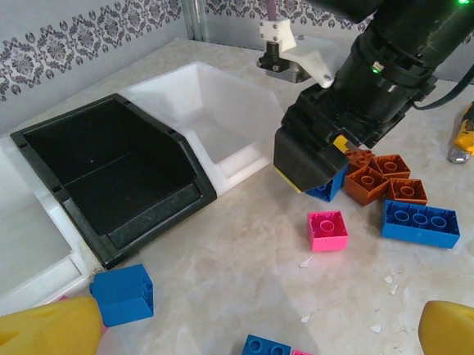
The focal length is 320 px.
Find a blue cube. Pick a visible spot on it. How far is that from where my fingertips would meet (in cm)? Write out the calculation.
Where the fingertips would meet: at (259, 316), depth ≈ 9.4 cm
Blue cube: at (123, 293), depth ≈ 24.4 cm
Ahead = object depth - fingertip depth = 24.4 - 9.4 = 15.0 cm
Right of the fingertips ≈ -10.2 cm
Down from the fingertips ≈ 3.8 cm
Distance = sqrt(ahead^2 + right^2 + down^2) = sqrt(15.0^2 + (-10.2)^2 + 3.8^2) = 18.5 cm
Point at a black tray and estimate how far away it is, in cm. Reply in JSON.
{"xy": [106, 164], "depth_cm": 40.4}
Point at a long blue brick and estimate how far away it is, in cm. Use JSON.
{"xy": [420, 223], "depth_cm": 29.1}
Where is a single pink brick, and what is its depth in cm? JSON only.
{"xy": [327, 231], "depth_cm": 29.0}
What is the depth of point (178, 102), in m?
0.43
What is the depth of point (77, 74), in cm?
56.0
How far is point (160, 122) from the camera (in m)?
0.33
